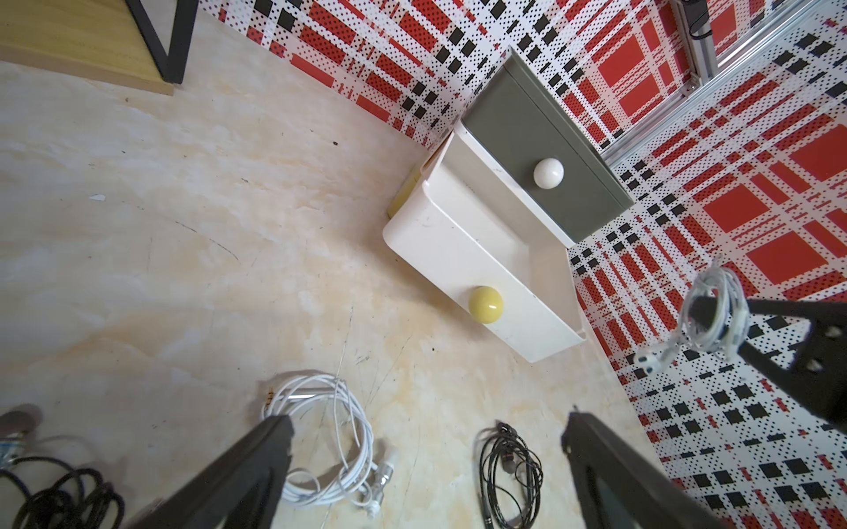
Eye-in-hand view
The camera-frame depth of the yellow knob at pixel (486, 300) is 236mm.
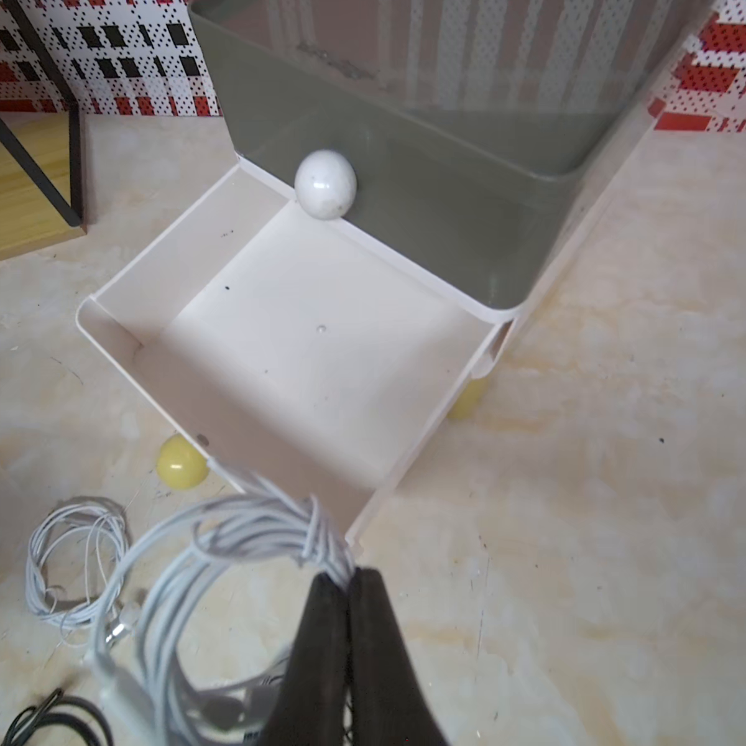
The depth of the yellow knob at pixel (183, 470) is 222mm.
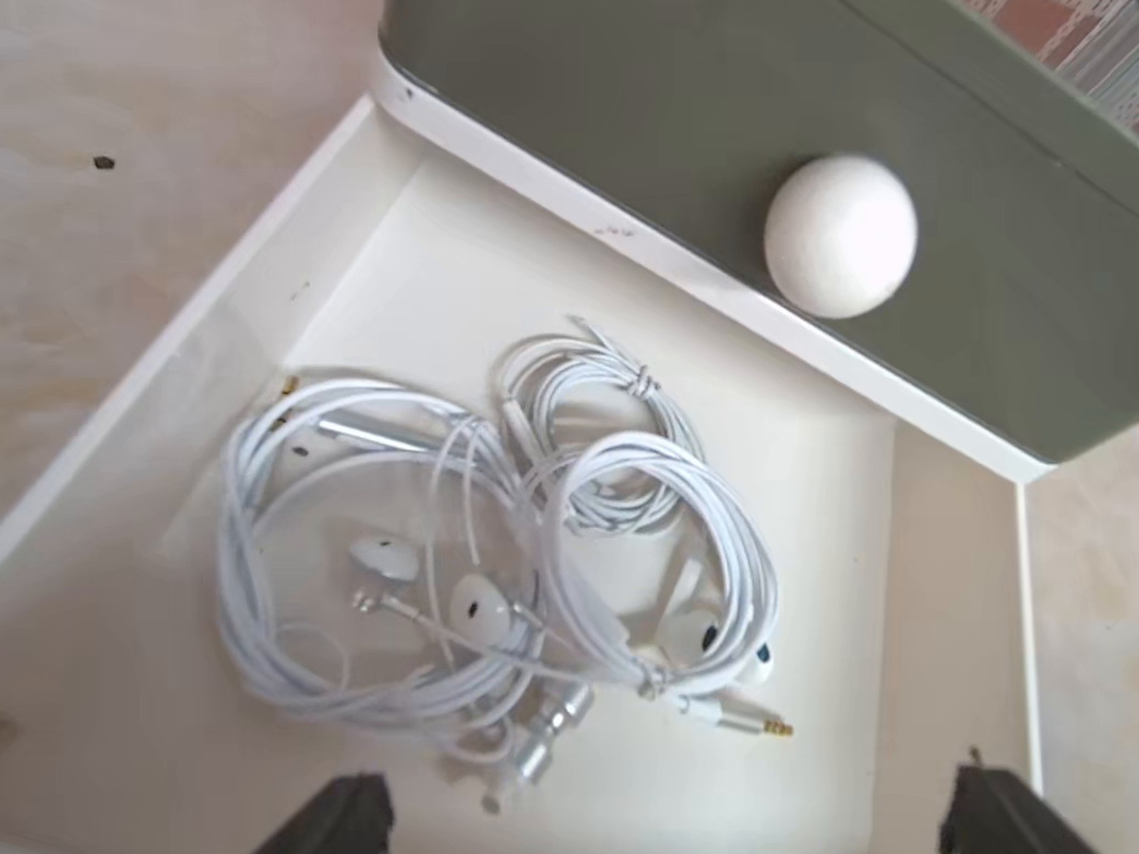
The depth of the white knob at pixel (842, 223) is 133mm.
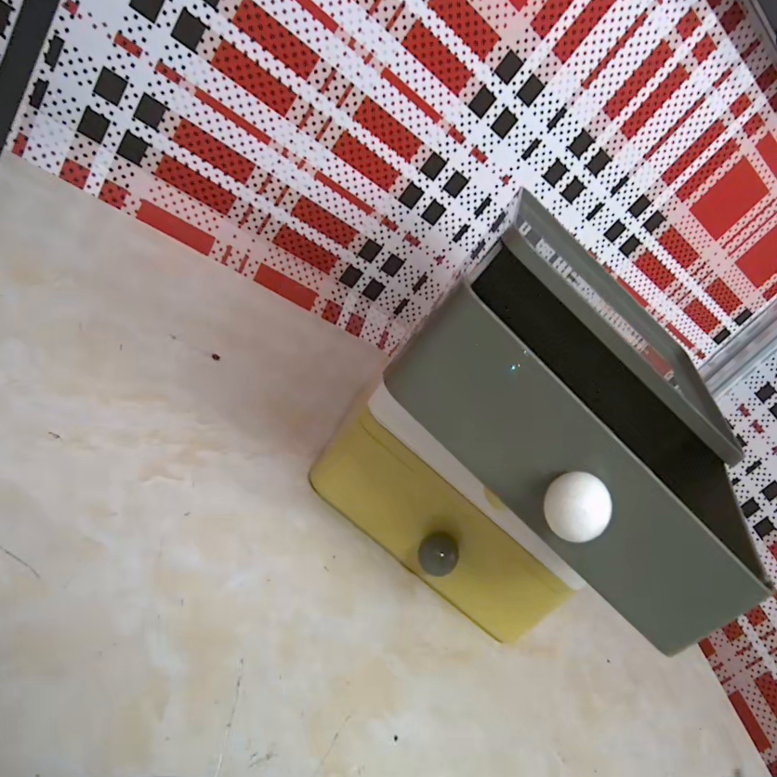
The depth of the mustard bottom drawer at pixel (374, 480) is 431mm.
